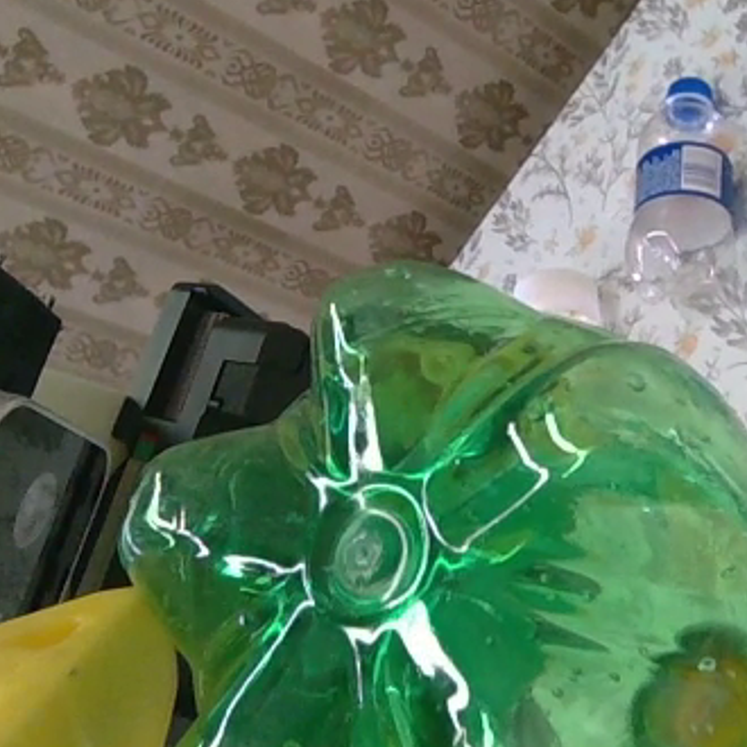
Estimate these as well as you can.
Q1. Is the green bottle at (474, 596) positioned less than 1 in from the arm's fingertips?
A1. Yes

